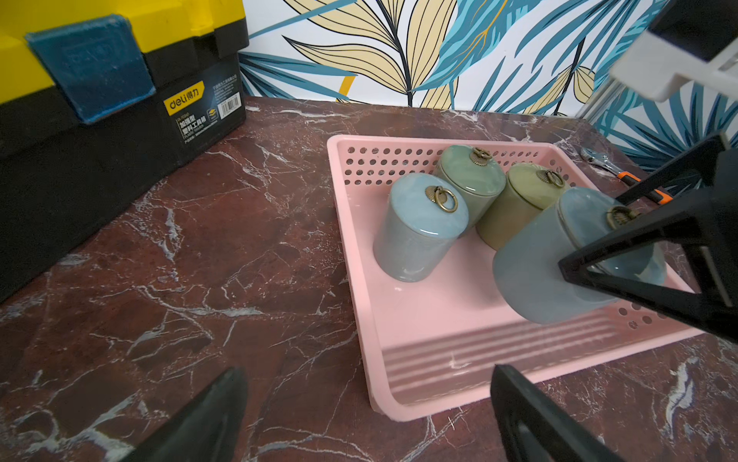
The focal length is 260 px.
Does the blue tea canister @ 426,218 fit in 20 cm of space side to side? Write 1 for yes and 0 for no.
1
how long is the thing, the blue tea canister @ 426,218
Approx. 11.0 cm.
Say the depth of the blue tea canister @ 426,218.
Approx. 23.3 cm.
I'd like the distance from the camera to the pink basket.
Approx. 27.2 cm.
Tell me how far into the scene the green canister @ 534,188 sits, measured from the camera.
Approx. 29.1 cm.
